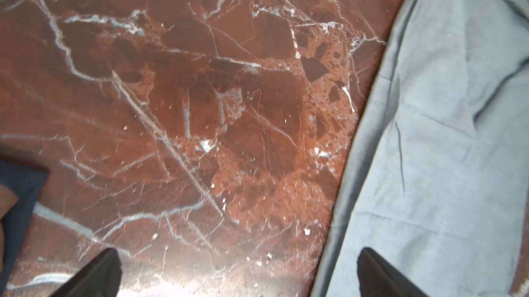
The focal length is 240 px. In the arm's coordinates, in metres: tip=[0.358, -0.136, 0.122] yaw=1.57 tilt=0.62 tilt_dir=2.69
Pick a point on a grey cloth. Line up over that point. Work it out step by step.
Grey cloth: pixel (433, 193)
Going straight down, the gripper lands at: (196, 202)
Offset right in the picture ~ 0.248 m
Offset up in the picture ~ -0.003 m
Picture right, in the arm's axes = (cos(yaw), sin(yaw)) = (cos(1.57), sin(1.57)) = (0.001, 1.000)
Picture up, in the arm's axes = (-sin(yaw), cos(yaw)) = (-1.000, 0.001)
Move = offset right * picture right + offset up * picture up = 0.248 * (0.001, 1.000) + (-0.003) * (-1.000, 0.001) = (0.003, 0.248) m
New position = tip + move = (0.358, -0.136) + (0.003, 0.248) = (0.361, 0.112) m
Distance to move = sqrt(0.003**2 + 0.248**2) = 0.248 m
Lined up already (within 0.02 m)? 0.248 >= 0.02, so no
